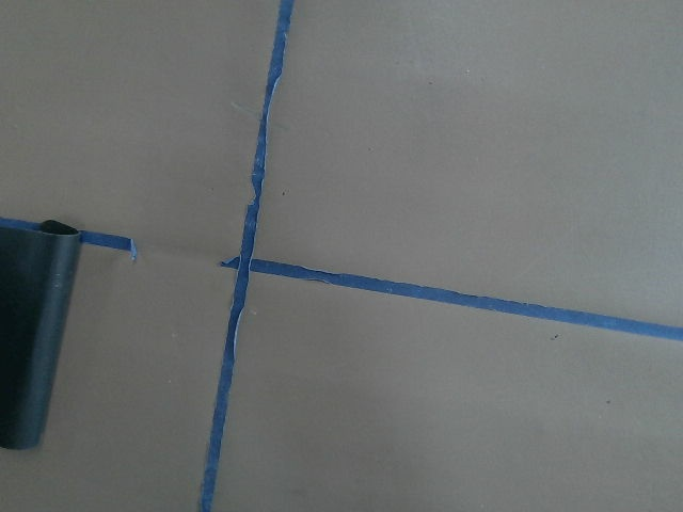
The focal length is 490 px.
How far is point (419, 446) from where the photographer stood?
1.251 feet

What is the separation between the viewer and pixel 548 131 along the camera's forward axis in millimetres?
366

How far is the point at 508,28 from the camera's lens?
0.364 metres

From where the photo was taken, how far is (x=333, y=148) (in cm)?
37.2

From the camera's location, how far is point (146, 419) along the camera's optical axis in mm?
387

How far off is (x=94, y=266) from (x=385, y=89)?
261 millimetres

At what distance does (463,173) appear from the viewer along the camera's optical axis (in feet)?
1.213

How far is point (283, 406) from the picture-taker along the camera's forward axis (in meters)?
0.383

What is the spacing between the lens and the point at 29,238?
1.223ft

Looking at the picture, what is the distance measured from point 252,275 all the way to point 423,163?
0.155 m

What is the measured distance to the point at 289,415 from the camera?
0.383m

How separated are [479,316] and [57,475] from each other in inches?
14.02

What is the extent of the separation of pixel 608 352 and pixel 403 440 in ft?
0.555

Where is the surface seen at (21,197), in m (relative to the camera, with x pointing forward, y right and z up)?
(0.382, -0.249, 0.044)

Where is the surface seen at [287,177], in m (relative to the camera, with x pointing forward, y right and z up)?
(0.374, -0.042, 0.058)

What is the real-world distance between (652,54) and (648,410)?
0.266 meters

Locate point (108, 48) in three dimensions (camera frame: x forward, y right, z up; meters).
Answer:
(0.374, -0.178, 0.157)

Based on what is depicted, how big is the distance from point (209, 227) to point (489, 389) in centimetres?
24.7
